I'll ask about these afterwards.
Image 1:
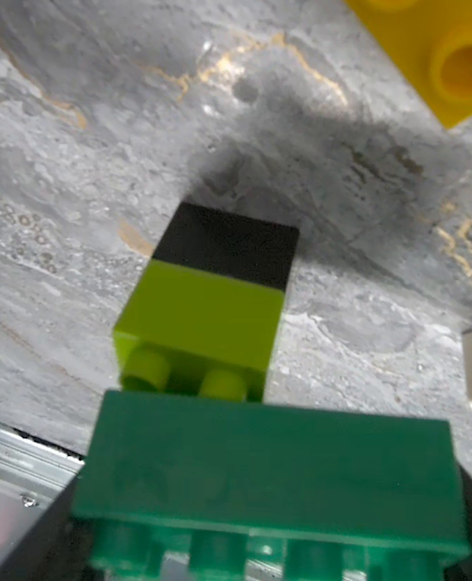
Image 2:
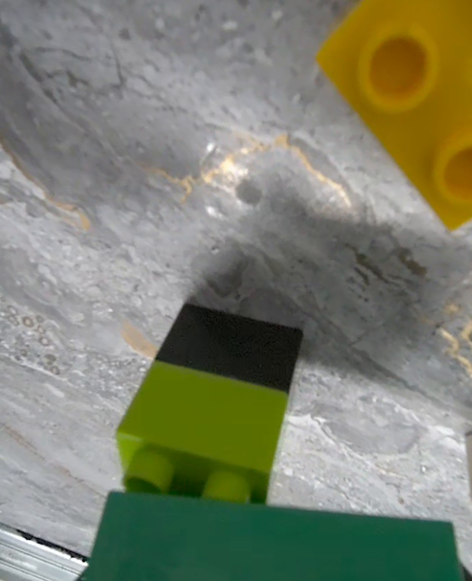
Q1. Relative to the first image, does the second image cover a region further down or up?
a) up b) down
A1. a) up

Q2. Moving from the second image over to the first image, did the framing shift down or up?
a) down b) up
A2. a) down

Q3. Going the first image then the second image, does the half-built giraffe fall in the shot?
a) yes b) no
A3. a) yes

